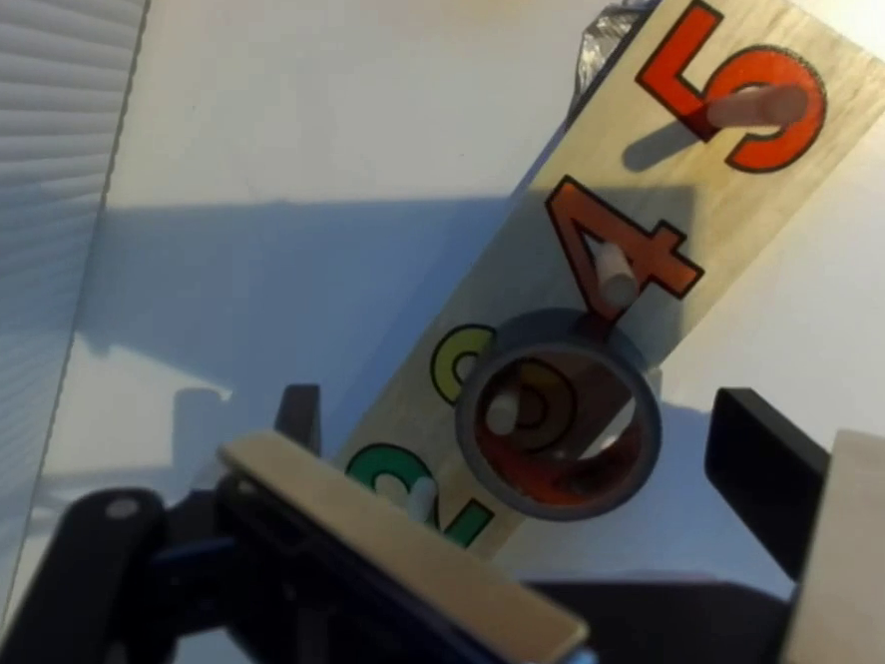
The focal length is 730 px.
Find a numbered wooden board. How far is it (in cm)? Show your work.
Pixel: (679, 189)
Opposite edges: (523, 194), (691, 327)
Apparent size = sqrt((691 - 523)**2 + (327 - 194)**2) = 214 px
True size ~ 5.3 cm
Depth = focal length * true size / apparent size = 730 * 5.3 / 214 = 18.1 cm
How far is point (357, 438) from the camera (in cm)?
21.3
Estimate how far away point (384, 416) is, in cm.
20.9
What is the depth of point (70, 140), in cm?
19.8
